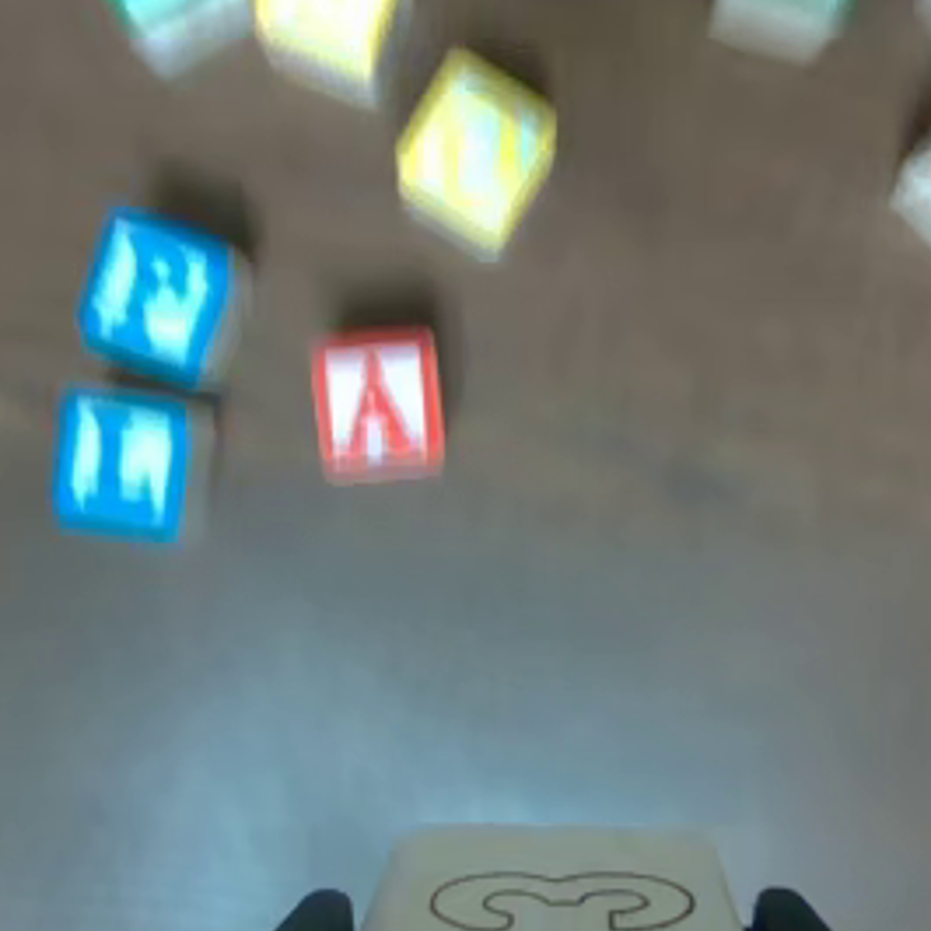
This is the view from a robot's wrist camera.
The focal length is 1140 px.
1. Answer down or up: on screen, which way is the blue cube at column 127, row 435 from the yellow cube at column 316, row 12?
down
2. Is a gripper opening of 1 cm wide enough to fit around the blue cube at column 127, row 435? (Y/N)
N
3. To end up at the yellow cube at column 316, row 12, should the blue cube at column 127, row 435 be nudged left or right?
right
